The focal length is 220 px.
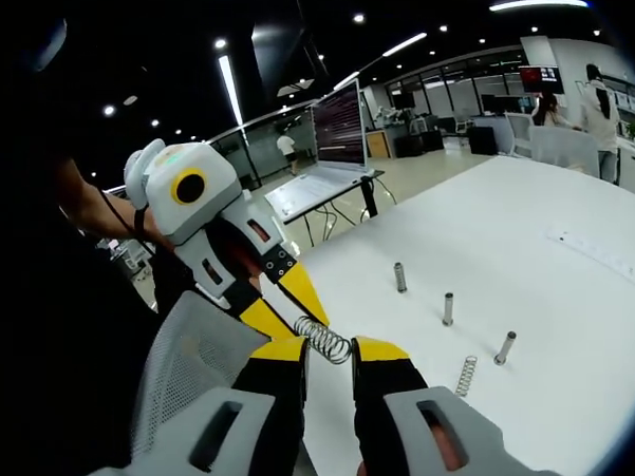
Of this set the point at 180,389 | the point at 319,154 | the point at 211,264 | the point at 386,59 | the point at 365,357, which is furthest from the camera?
the point at 386,59

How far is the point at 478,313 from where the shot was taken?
25.0cm

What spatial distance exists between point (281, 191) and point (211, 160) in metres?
0.59

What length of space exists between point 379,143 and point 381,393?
5.49 m

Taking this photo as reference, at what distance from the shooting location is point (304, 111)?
5.48m

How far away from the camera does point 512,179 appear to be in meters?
0.54

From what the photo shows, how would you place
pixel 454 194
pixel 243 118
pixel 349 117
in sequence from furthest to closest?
pixel 243 118 > pixel 454 194 > pixel 349 117

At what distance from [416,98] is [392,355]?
628.6cm

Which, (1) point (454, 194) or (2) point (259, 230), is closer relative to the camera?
(2) point (259, 230)

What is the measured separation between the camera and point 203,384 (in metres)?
0.21

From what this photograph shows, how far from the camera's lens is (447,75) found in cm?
375.2

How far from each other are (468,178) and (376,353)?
0.83 meters

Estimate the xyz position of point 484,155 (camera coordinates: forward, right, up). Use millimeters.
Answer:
(3205, 3183, 1617)

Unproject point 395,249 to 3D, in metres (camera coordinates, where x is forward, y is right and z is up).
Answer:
(0.472, 0.172, -0.025)

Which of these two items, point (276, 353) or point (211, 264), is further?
point (211, 264)

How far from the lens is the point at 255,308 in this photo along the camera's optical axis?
0.14 m

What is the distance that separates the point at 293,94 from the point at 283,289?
6390mm

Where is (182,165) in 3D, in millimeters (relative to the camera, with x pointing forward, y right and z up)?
(125, -91, 49)

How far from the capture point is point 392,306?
1.109 feet

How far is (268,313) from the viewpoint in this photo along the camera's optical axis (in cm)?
14.1

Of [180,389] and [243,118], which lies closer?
[180,389]

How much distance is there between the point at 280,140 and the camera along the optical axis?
553.5 centimetres

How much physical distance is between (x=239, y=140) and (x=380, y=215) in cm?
599.2
